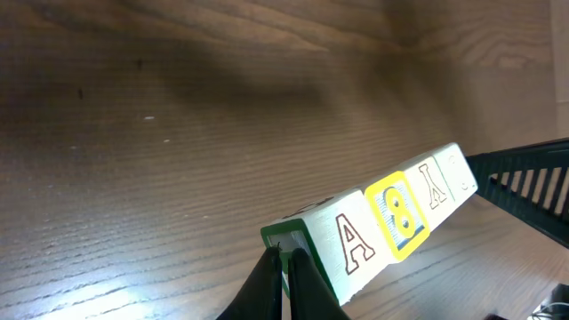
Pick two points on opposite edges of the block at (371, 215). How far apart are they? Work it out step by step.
Actual size ≈ 3.0 cm
Edges: (358, 186), (392, 262)
Apparent size = sqrt((392 - 358)^2 + (262 - 186)^2) = 83 px
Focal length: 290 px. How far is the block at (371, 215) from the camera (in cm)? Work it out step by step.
Depth = focal length * actual size / apparent size = 290 * 3.0 / 83 = 10.5 cm
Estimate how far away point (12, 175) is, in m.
0.149
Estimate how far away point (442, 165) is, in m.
0.143
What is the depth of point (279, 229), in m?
0.104
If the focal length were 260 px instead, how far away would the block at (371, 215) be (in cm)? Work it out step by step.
Depth = focal length * actual size / apparent size = 260 * 3.0 / 83 = 9.4 cm
